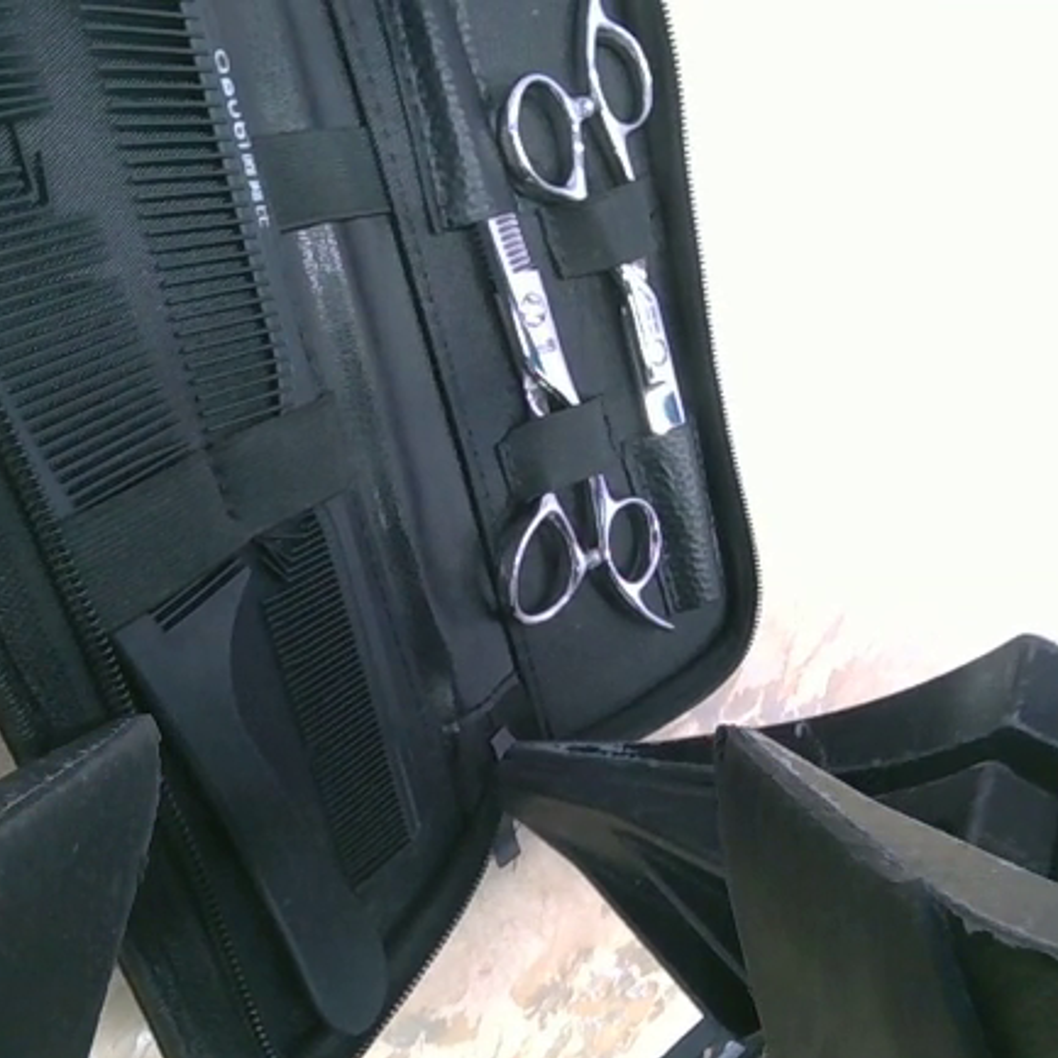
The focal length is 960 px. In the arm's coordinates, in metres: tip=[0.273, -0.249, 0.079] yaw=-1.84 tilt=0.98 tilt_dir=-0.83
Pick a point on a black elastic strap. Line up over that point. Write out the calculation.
Black elastic strap: pixel (318, 172)
Where the gripper would land: (282, 706)
Error right in the picture ≈ 0.011 m
Error up in the picture ≈ 0.107 m
Picture right, in the arm's axes = (cos(yaw), sin(yaw)) = (cos(-1.84), sin(-1.84)) = (-0.266, -0.964)
Picture up, in the arm's axes = (-sin(yaw), cos(yaw)) = (0.964, -0.266)
Move = error right × picture right + error up × picture up = 0.011 × (-0.266, -0.964) + 0.107 × (0.964, -0.266) = (0.100, -0.039) m
New position = tip + move = (0.273, -0.249) + (0.100, -0.039) = (0.373, -0.288) m
Length of the move = √(0.100² + (-0.039)²) = 0.107 m
Lined up before the move (within 0.02 m)? 0.107 ≥ 0.02, so no
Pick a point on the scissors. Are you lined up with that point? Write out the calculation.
Scissors: pixel (548, 377)
Where the gripper would land: (282, 706)
Error right in the picture ≈ 0.074 m
Error up in the picture ≈ 0.072 m
Picture right, in the arm's axes = (cos(yaw), sin(yaw)) = (cos(-1.84), sin(-1.84)) = (-0.266, -0.964)
Picture up, in the arm's axes = (-sin(yaw), cos(yaw)) = (0.964, -0.266)
Move = error right × picture right + error up × picture up = 0.074 × (-0.266, -0.964) + 0.072 × (0.964, -0.266) = (0.050, -0.090) m
New position = tip + move = (0.273, -0.249) + (0.050, -0.090) = (0.323, -0.339) m
Length of the move = √(0.050² + (-0.090)²) = 0.103 m
Lined up (within 0.02 m)? 0.103 ≥ 0.02, so no
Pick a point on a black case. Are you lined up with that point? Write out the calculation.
Black case: pixel (130, 274)
Where the gripper would land: (282, 706)
Error right in the picture ≈ -0.030 m
Error up in the picture ≈ 0.077 m
Picture right, in the arm's axes = (cos(yaw), sin(yaw)) = (cos(-1.84), sin(-1.84)) = (-0.266, -0.964)
Picture up, in the arm's axes = (-sin(yaw), cos(yaw)) = (0.964, -0.266)
Move = error right × picture right + error up × picture up = -0.030 × (-0.266, -0.964) + 0.077 × (0.964, -0.266) = (0.082, 0.008) m
New position = tip + move = (0.273, -0.249) + (0.082, 0.008) = (0.355, -0.241) m
Length of the move = √(0.082² + 0.008²) = 0.082 m
Lined up (within 0.02 m)? 0.082 ≥ 0.02, so no
